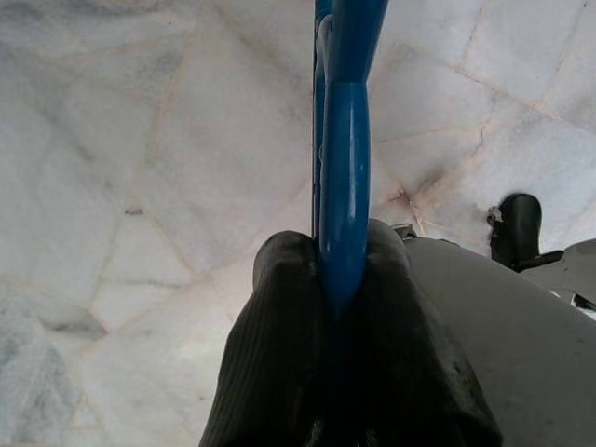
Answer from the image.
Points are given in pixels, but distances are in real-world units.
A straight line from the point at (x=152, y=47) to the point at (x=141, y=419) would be 67 centimetres long.
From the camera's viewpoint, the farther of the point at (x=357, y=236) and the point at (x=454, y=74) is the point at (x=454, y=74).
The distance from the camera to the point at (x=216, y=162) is 63 centimetres.
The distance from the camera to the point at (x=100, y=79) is 62 centimetres.
